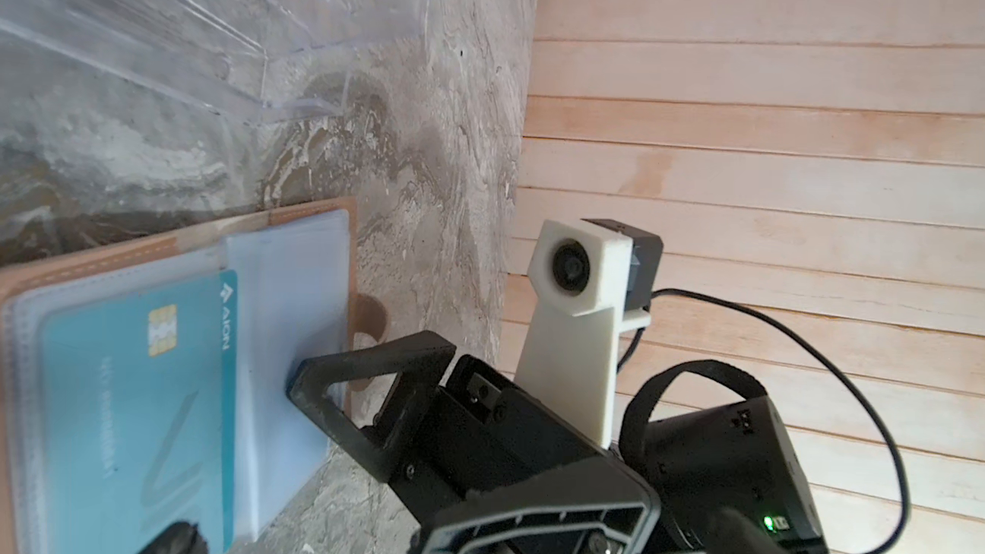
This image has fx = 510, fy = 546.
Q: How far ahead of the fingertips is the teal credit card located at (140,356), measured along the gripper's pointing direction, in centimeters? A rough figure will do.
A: The teal credit card located at (140,356): 4 centimeters.
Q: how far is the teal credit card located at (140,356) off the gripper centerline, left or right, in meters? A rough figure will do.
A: About 0.08 meters to the left.
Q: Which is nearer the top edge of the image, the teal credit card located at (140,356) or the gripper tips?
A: The teal credit card located at (140,356) is nearer the top of the image than the gripper tips.
